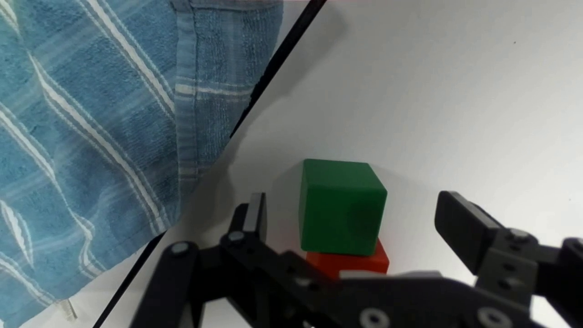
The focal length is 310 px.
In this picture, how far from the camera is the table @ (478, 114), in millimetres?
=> ~224 mm
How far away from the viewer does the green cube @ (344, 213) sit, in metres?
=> ~0.196 m
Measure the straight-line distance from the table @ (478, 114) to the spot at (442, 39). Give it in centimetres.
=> ~6.1 cm
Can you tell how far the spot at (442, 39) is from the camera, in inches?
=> ~8.1 in
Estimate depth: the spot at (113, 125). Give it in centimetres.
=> ~22.2 cm
